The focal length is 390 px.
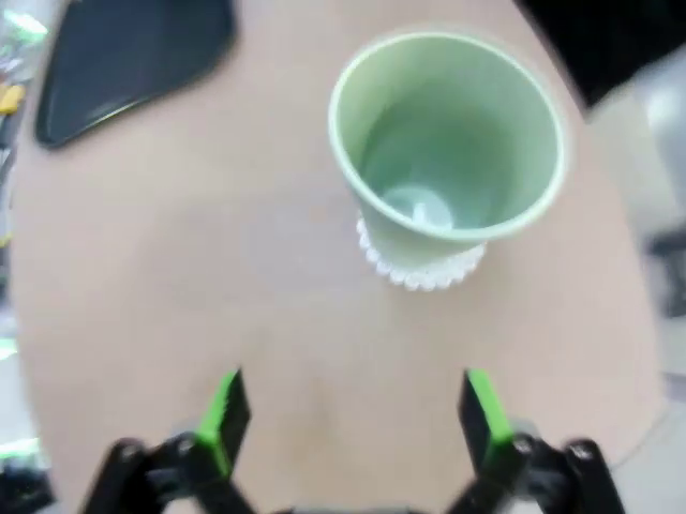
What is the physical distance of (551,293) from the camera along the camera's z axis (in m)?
0.268

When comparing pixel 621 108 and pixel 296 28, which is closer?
pixel 296 28

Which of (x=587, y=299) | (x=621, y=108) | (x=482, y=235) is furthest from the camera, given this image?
(x=621, y=108)

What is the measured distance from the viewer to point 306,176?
294mm

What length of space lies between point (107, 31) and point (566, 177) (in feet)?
1.716

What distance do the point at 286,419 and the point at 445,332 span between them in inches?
5.29

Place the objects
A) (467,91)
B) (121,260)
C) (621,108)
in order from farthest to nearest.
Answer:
(621,108) > (121,260) > (467,91)

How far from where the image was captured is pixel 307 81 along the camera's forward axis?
0.307 meters

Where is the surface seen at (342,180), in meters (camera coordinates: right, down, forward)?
(-0.001, -0.067, 0.291)

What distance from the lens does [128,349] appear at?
28.9 cm

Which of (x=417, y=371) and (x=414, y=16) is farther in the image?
(x=414, y=16)

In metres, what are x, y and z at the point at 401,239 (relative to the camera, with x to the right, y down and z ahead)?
(0.023, -0.011, 0.154)

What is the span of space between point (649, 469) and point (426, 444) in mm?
1419

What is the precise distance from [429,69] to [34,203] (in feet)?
1.331

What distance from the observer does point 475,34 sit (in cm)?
30.2

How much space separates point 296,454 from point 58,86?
48.2cm

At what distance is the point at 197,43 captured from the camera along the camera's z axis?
0.323m

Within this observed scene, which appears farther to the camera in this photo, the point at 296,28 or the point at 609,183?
the point at 296,28

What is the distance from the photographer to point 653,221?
1166mm

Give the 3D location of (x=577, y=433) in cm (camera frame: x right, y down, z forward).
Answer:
(19.0, 13.5, 25.5)

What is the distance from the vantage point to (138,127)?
1.037 feet

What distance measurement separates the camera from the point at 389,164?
0.245 meters

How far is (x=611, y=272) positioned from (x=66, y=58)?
2.091ft
